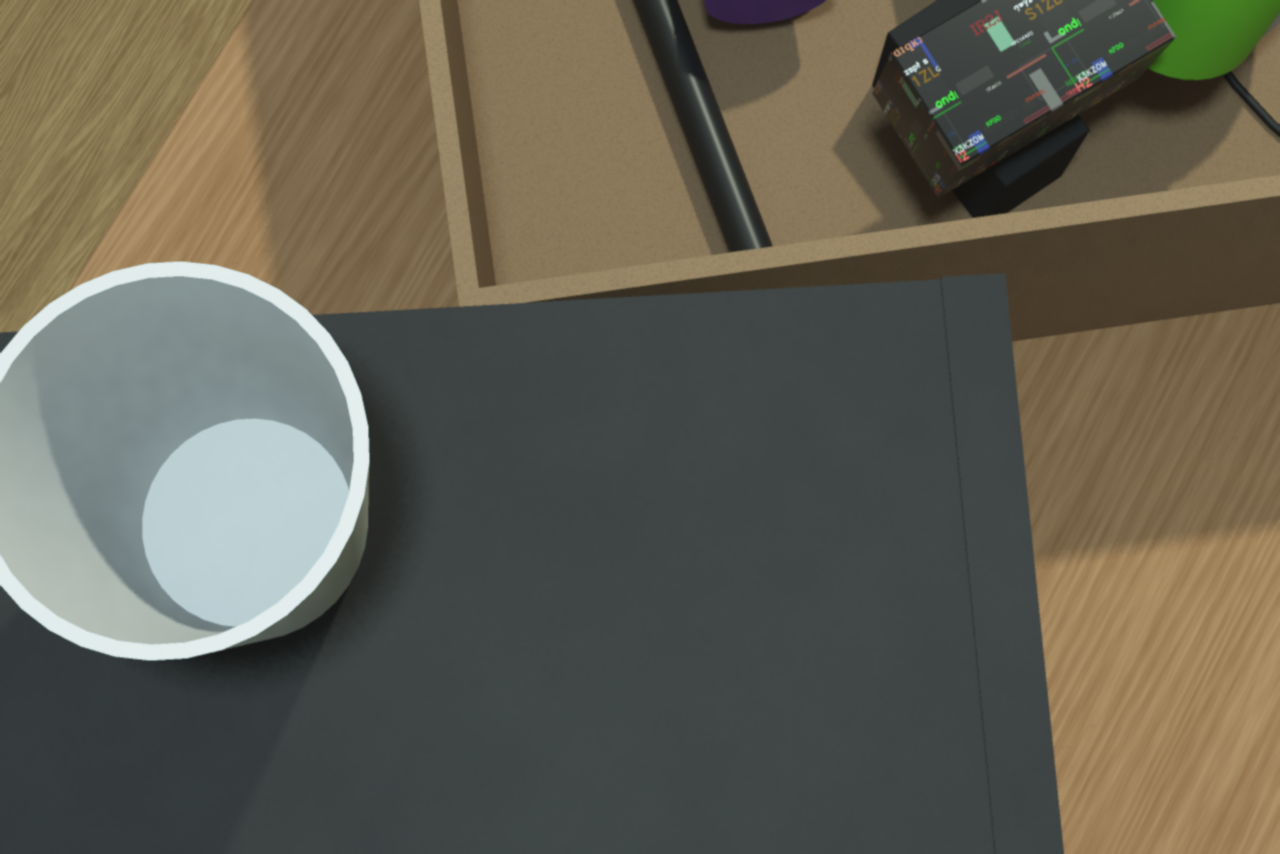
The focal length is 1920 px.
What depth does the camera see the point at (x=971, y=209) at?
[A] 34 cm
[B] 61 cm
[C] 19 cm
[D] 111 cm
D
How far into the scene is the box @ (x=1011, y=77), counting from the camera?
[A] 94 cm
[B] 193 cm
[C] 46 cm
[D] 395 cm
A
Are the camera and the cup @ (x=178, y=464) separated by more than 20 cm?
[A] No
[B] Yes
B
Is the point at (x=1173, y=154) at less than 200 cm from the camera?
[A] Yes
[B] No
A
